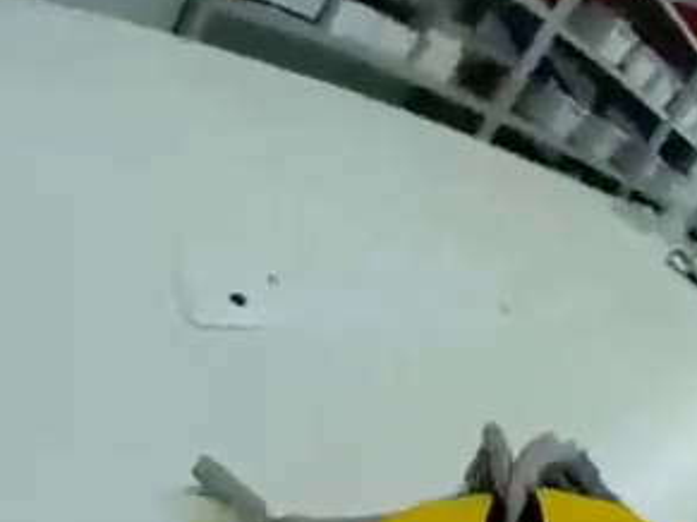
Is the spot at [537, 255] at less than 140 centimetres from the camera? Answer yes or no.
Yes
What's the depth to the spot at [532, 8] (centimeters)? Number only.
218
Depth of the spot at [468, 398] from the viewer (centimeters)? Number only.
28
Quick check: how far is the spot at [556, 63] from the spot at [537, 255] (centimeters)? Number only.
336
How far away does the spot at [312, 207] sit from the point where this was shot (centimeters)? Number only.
41
